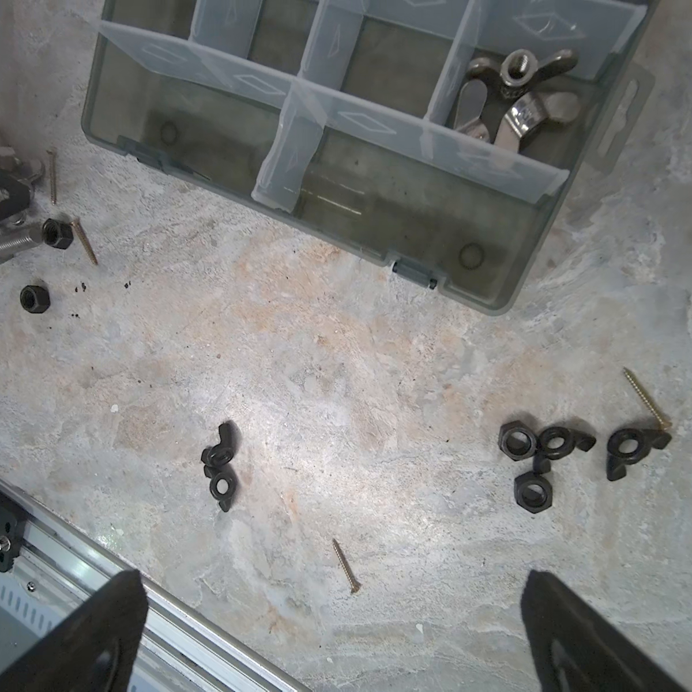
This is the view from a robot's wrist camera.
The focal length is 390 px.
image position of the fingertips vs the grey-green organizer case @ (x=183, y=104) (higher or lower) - lower
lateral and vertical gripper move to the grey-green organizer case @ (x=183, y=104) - 10.7cm left, then 12.5cm up
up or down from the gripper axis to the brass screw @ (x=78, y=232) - up
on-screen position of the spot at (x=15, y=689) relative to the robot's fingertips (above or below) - below
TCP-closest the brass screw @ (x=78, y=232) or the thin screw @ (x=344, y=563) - the thin screw
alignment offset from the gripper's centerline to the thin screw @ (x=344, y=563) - 1.3cm right, then 17.3cm down
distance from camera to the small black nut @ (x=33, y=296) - 34.2cm
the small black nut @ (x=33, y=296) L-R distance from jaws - 25.8cm left
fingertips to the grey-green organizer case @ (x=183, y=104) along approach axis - 28.4cm
